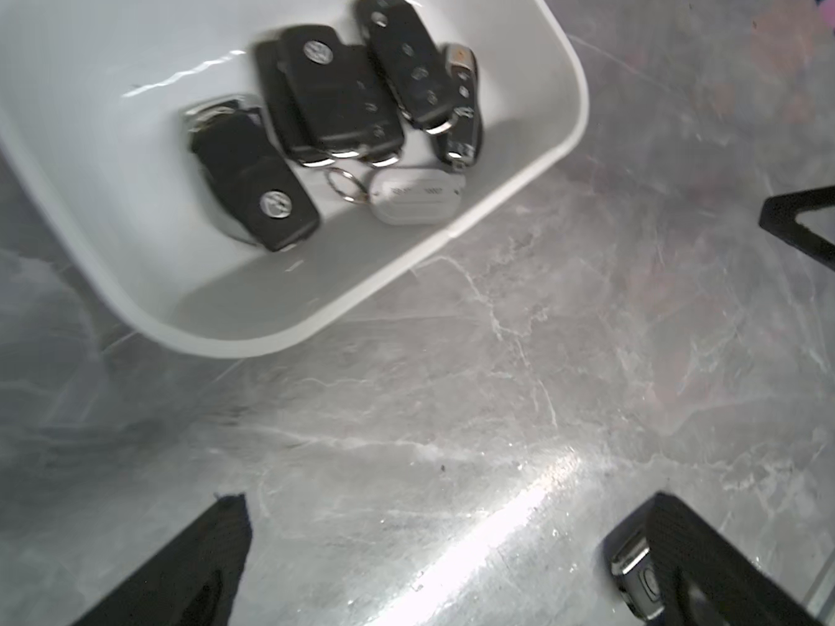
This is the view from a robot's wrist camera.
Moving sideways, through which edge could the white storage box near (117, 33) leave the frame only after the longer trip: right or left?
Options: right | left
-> right
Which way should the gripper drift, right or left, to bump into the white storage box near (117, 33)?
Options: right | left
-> left
